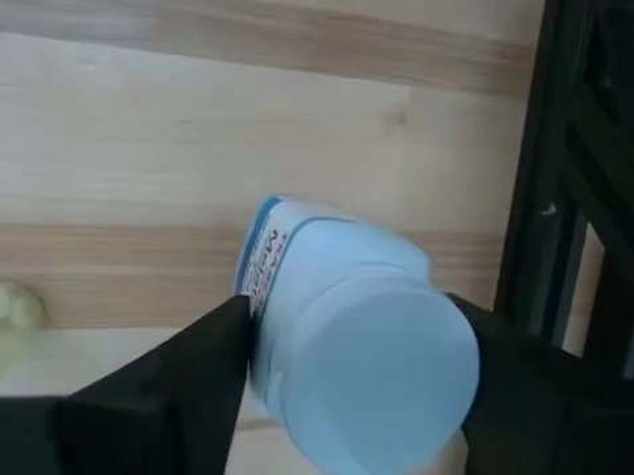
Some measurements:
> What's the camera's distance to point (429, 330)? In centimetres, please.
7.7 centimetres or so.
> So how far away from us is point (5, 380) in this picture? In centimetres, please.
Somewhere near 15.2 centimetres.
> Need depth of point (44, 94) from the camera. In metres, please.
Around 0.134 metres.
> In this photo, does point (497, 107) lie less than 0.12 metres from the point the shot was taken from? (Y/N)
N
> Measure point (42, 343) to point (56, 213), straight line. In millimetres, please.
Around 49 millimetres, point to point.
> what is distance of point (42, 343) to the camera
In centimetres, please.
Around 15.2 centimetres.
